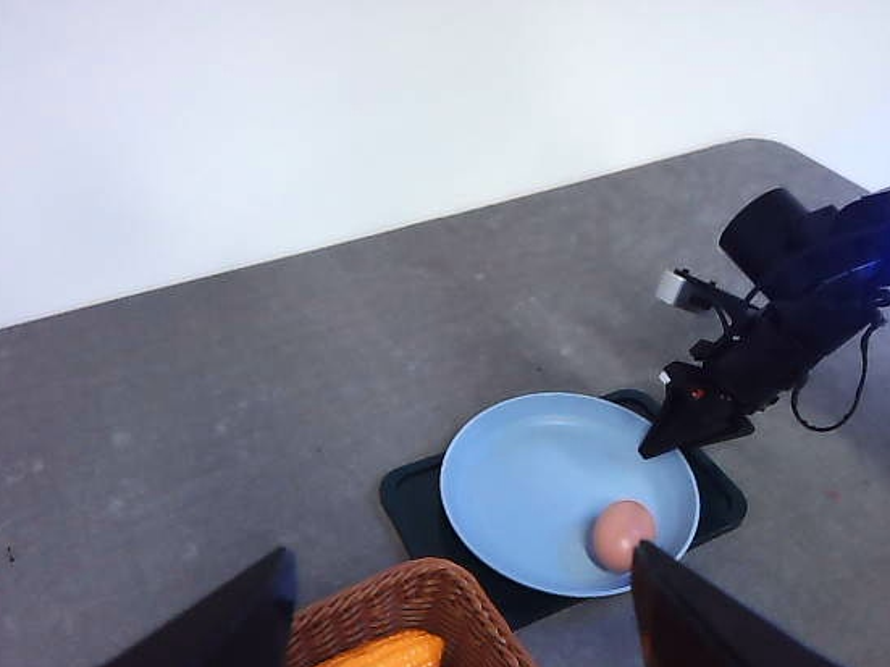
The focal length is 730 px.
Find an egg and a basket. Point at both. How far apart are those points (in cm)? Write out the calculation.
Egg: at (621, 533), depth ≈ 55.9 cm
Basket: at (424, 612), depth ≈ 49.3 cm
Gap in the image plane ≈ 15.1 cm
Depth gap = 55.9 - 49.3 = 6.6 cm
Distance = √(gap in the image plane² + depth gap²) = √(15.1² + 6.6²) = 16.5 cm
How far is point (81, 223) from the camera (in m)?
0.721
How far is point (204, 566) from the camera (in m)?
0.555
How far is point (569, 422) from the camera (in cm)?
66.9
